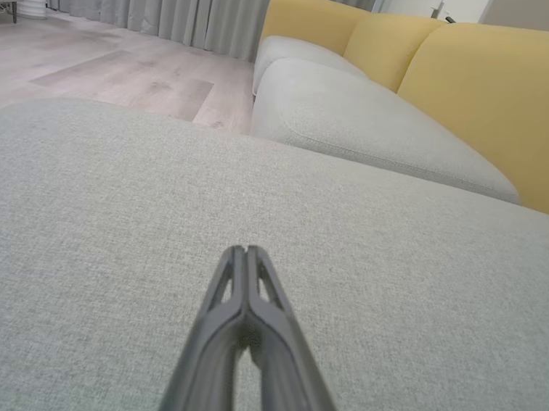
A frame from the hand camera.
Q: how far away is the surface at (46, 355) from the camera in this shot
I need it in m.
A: Estimated at 0.147 m.
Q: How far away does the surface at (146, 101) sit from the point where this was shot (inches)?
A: It's roughly 66.2 in from the lens.
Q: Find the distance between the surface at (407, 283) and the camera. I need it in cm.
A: Roughly 26.2 cm from the viewpoint.
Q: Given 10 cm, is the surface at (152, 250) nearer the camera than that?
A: No.
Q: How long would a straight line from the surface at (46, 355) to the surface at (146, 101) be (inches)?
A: Estimated: 67.6 in.
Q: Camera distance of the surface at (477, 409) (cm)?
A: Around 19.2 cm.
